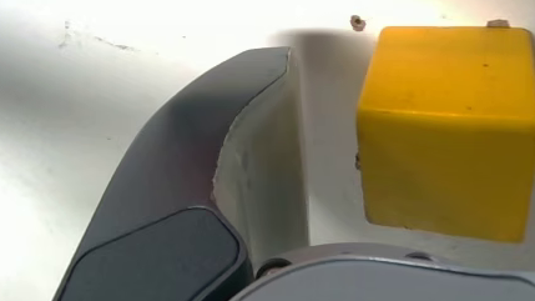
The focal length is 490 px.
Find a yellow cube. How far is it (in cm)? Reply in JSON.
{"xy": [449, 114], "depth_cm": 10.7}
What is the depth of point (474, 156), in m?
0.109
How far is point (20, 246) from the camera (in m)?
0.310
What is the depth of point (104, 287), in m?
0.066
